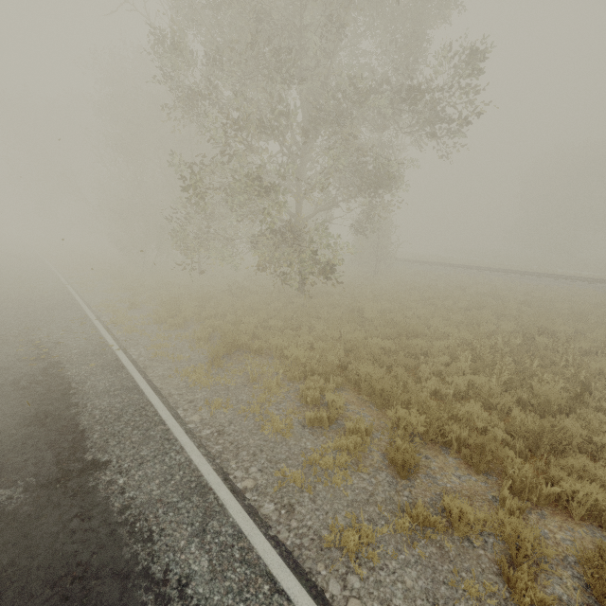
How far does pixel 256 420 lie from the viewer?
5.93 metres

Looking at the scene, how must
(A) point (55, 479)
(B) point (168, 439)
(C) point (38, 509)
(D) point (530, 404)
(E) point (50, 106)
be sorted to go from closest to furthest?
(C) point (38, 509)
(A) point (55, 479)
(B) point (168, 439)
(D) point (530, 404)
(E) point (50, 106)

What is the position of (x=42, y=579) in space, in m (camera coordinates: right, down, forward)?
(-2.60, 2.75, 3.02)

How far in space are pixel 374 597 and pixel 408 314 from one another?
1088cm

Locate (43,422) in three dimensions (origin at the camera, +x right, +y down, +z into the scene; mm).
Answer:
(-4574, 2108, 5332)

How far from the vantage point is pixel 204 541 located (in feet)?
11.5

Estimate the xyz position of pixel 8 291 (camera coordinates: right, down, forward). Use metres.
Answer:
(-14.11, -0.57, 14.49)

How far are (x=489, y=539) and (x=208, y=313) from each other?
10473mm

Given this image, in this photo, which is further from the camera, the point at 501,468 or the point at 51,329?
the point at 51,329

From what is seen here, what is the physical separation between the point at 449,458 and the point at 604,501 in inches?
76.8

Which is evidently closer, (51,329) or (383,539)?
(383,539)

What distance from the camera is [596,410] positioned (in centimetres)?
690

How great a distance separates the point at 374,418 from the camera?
20.0 feet

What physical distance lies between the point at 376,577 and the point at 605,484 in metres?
4.01

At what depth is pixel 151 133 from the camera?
21703mm

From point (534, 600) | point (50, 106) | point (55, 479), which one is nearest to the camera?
point (534, 600)

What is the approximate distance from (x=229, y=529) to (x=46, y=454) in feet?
10.5

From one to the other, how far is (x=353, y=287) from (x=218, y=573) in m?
15.7

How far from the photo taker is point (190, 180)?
8.88m

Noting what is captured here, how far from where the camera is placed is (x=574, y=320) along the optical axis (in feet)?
42.2

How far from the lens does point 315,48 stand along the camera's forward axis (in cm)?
923
